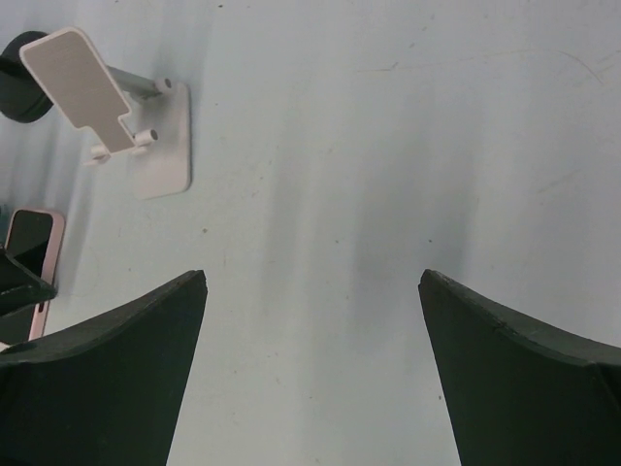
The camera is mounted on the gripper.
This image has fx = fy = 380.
<question>Depth of the point at (110, 135) from the viewer (centimeters)?</question>
<answer>31.5</answer>
<question>is the point at (135, 422) more distant from the lens than the point at (421, 247)</question>
<answer>No.</answer>
<question>What's the depth to the point at (261, 355) (centimeters)?</question>
<answer>30.9</answer>
<question>What distance is the point at (263, 116) from the camera at (centimeters)?</question>
<answer>33.6</answer>
<question>What depth does the camera see the point at (379, 60) at (centimeters)?</question>
<answer>30.3</answer>
<question>From the camera, how far is the point at (263, 44) (centimeters)?</question>
<answer>34.6</answer>
